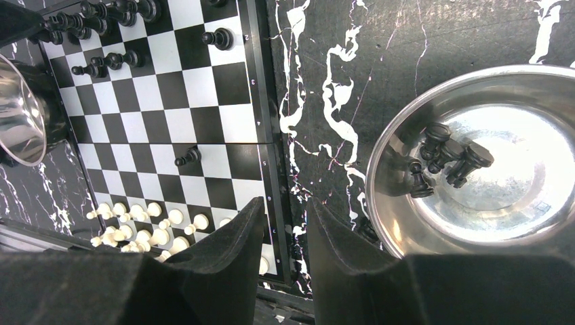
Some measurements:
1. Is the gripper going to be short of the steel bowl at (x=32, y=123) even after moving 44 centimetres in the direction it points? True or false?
false
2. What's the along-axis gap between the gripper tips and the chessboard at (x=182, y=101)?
About 12.8 centimetres, forward only.
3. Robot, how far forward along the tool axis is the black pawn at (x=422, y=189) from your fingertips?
The black pawn at (x=422, y=189) is 3.6 centimetres ahead.
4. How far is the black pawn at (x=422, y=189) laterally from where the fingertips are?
Approximately 9.4 centimetres to the right.
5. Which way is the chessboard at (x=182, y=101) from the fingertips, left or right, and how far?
Close to 9.2 centimetres to the left.
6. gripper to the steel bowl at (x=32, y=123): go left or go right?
Going by the photo, left.
